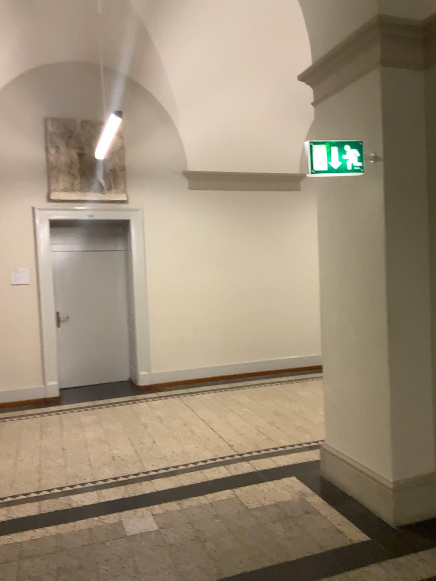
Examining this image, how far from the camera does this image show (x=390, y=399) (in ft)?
9.66

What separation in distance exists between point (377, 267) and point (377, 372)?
2.19 feet

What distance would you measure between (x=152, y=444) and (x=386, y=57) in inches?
139

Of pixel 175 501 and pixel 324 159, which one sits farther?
pixel 175 501

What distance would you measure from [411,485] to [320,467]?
947mm

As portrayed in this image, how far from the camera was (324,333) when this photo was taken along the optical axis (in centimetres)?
362

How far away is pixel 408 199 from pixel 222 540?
2.31 m

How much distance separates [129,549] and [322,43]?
11.5 ft

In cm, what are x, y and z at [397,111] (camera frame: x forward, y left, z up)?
(294, -110, 106)

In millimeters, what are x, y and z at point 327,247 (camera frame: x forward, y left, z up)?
(3555, -813, 272)

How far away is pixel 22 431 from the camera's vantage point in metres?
4.74

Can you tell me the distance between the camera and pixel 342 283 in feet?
11.0

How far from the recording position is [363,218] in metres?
3.11

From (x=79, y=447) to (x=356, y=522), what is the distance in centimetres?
249

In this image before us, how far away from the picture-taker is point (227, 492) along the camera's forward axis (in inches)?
135

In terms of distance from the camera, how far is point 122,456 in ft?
13.4

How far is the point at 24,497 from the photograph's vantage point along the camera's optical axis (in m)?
3.44

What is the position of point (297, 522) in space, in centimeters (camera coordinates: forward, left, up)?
(298, -50, -148)

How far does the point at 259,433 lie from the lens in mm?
4535
